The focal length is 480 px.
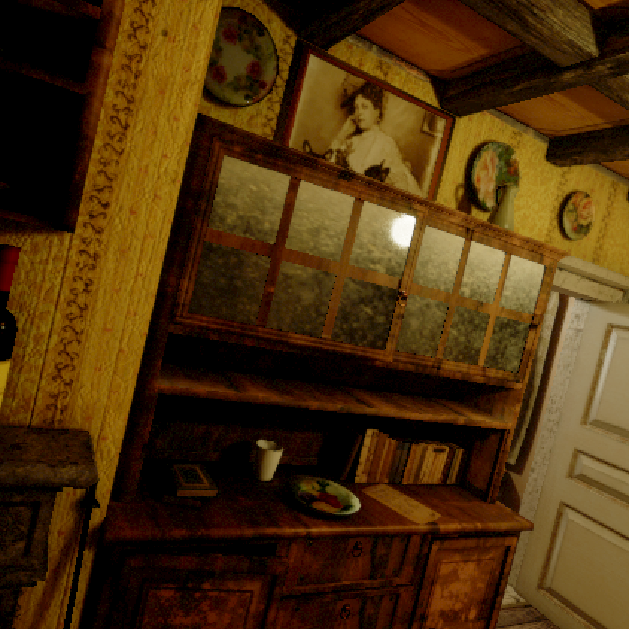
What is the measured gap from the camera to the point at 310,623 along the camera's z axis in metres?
1.79

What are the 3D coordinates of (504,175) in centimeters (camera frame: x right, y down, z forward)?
(104, -78, 273)

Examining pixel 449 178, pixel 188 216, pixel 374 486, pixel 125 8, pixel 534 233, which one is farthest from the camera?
pixel 534 233

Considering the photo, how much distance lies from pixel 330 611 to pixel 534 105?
98.4 inches

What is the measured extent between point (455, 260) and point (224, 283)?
1020 millimetres

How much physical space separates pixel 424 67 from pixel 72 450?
7.34 ft

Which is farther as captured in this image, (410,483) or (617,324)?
(617,324)

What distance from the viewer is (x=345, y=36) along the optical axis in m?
1.93

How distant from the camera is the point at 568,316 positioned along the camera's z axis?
4.46 m

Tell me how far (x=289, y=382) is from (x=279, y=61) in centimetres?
136

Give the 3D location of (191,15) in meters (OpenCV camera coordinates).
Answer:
(-0.34, -0.83, 1.26)

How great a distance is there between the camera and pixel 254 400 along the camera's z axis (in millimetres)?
1680

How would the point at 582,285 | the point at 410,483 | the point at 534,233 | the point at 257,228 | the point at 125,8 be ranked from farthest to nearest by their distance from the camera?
the point at 582,285, the point at 534,233, the point at 410,483, the point at 257,228, the point at 125,8

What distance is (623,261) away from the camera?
3.43 m

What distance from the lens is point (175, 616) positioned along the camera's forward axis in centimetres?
148

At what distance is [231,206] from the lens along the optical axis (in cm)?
151

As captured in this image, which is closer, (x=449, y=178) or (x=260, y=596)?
(x=260, y=596)

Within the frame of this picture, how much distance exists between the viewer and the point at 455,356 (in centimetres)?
214

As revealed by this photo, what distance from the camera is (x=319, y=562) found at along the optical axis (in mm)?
1789

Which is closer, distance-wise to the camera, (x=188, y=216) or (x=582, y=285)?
(x=188, y=216)

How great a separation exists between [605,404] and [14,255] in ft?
11.3

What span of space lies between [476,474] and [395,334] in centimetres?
109

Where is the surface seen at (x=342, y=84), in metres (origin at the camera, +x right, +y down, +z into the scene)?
(0.12, -1.05, 2.13)
